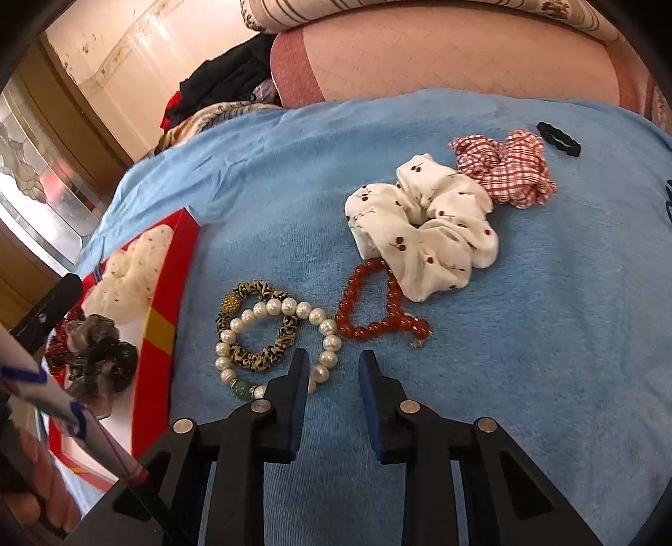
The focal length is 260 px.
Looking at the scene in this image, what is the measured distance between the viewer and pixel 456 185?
0.120m

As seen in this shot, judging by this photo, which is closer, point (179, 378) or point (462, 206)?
point (462, 206)

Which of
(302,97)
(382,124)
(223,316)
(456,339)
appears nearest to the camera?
(456,339)

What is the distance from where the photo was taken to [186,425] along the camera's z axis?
0.208 feet

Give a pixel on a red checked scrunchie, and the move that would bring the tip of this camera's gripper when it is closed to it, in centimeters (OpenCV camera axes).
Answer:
[508,168], offset (10.1, -10.7, -1.8)

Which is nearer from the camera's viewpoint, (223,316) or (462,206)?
(462,206)

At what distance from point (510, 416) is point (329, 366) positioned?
0.095m

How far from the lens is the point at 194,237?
0.229m

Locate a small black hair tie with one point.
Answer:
(559, 139)

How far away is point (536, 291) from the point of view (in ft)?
0.349

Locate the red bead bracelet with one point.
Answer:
(378, 324)

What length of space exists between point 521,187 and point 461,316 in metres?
0.081

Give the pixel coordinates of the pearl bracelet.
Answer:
(277,311)

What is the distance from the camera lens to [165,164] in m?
0.415

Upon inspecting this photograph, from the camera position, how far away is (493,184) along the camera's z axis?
11.6 cm

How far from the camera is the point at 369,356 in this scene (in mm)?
112

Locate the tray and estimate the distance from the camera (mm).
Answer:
(168, 294), 175 mm

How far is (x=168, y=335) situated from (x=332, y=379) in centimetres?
12.8

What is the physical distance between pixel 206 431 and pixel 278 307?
90 mm

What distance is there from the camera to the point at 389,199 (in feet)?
0.461

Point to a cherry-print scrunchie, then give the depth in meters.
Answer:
(424, 235), 0.119 meters

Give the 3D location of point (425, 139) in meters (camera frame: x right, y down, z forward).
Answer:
(0.088, -0.141, 0.201)

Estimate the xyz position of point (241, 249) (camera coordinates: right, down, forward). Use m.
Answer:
(-0.071, -0.032, 0.192)
